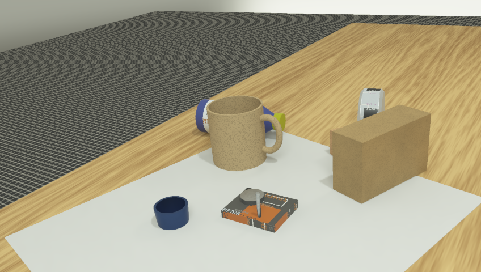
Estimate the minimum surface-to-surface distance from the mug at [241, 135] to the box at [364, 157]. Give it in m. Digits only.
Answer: 0.102
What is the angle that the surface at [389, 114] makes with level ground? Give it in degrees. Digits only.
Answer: 0
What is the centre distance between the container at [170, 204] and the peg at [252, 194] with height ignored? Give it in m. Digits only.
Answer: 0.105
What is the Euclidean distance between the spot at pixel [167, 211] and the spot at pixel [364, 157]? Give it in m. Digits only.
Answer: 0.261
